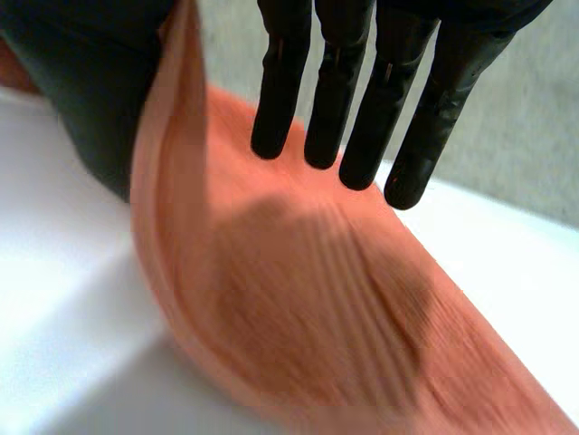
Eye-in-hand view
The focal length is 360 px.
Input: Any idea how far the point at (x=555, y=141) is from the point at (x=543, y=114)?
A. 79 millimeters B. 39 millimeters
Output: B
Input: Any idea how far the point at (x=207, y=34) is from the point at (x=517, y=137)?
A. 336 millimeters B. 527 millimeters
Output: B
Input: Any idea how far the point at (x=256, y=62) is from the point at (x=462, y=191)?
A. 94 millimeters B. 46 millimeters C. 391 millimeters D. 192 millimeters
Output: C
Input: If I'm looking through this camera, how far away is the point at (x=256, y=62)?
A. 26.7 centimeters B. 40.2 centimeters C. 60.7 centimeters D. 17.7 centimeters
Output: C
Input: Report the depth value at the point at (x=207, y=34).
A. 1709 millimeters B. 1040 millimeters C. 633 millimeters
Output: C
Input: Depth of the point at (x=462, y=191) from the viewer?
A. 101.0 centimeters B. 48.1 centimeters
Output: B
